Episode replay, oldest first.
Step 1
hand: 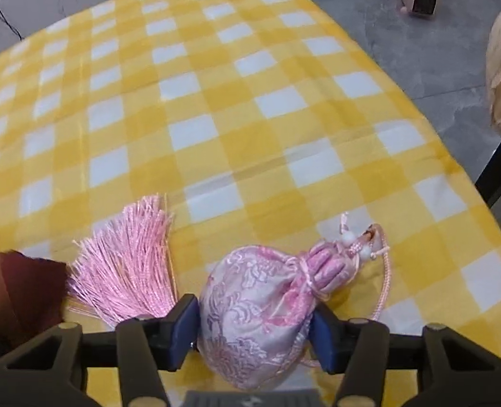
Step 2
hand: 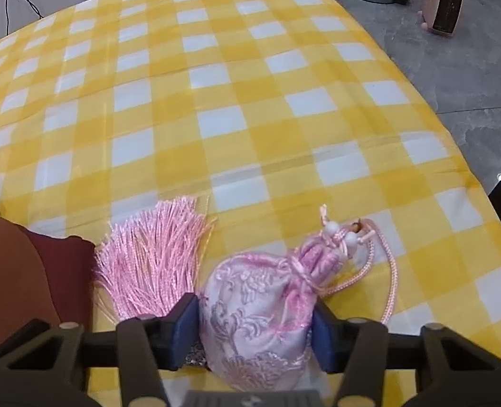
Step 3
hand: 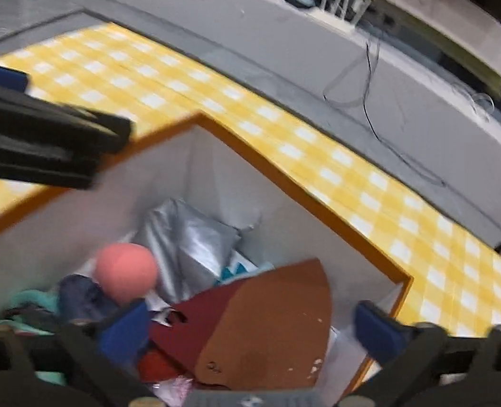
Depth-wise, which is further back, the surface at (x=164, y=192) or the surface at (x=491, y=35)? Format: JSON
{"estimate": "surface at (x=491, y=35)"}
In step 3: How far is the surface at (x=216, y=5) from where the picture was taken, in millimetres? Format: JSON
{"estimate_mm": 1328}
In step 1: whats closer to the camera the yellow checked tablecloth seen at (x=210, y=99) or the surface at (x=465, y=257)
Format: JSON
{"estimate": "surface at (x=465, y=257)"}
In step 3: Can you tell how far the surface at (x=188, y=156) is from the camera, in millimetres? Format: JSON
{"estimate_mm": 299}
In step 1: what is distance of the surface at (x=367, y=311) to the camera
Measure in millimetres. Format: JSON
{"estimate_mm": 150}
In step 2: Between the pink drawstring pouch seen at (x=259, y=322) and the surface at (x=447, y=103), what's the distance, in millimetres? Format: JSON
{"estimate_mm": 875}
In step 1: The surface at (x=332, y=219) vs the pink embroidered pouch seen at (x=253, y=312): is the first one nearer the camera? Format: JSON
{"estimate": false}
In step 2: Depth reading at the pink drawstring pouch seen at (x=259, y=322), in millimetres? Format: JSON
{"estimate_mm": 113}
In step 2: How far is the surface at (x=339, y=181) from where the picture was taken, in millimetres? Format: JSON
{"estimate_mm": 190}
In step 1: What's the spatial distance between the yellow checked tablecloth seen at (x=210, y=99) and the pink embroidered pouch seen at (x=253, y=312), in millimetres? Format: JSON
{"estimate_mm": 165}
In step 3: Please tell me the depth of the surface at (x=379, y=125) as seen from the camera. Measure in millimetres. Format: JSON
{"estimate_mm": 1294}
